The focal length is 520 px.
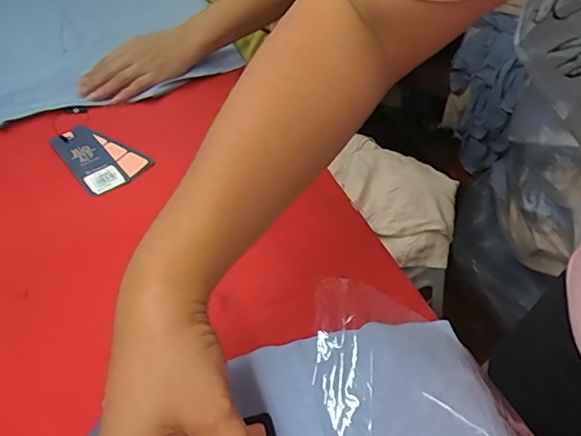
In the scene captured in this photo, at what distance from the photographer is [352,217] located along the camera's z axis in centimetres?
53.3

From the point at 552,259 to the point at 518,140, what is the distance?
25.3 cm

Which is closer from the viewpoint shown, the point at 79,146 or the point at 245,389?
the point at 245,389

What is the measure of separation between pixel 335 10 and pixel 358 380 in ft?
0.732

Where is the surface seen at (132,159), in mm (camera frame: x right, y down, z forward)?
(-176, -66, 578)

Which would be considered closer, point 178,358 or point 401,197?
point 178,358

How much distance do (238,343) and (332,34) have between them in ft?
0.802

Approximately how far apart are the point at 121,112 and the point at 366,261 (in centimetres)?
36.5

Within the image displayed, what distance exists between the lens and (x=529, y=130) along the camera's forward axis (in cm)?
104.2

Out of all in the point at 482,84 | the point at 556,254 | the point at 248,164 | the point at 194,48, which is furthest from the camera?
the point at 482,84

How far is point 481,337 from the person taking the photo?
139.7 cm

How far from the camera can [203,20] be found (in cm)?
68.8

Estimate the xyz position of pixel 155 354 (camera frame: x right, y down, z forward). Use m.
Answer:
(-0.068, 0.068, 0.259)

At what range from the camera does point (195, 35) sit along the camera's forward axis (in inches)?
27.31

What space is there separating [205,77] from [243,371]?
458 millimetres

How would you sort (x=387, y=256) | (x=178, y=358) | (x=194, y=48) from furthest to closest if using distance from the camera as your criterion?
(x=194, y=48) → (x=387, y=256) → (x=178, y=358)

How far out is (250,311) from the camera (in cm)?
43.8

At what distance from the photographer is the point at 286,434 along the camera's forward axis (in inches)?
13.33

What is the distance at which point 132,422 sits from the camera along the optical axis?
250mm

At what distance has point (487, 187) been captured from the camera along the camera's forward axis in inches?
52.84

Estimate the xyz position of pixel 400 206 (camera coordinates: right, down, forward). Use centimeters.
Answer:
(16.8, -1.8, 79.1)

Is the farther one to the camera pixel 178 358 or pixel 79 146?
pixel 79 146

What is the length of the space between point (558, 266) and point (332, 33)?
0.922m
